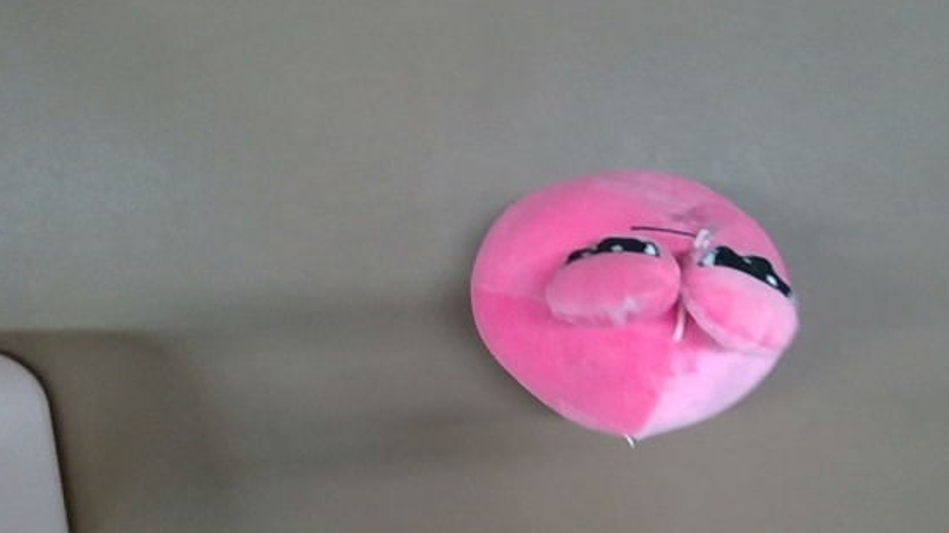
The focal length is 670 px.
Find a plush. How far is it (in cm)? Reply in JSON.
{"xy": [635, 300], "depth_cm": 27.5}
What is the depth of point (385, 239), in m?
0.464
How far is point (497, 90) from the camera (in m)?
0.446
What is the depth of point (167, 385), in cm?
48.2
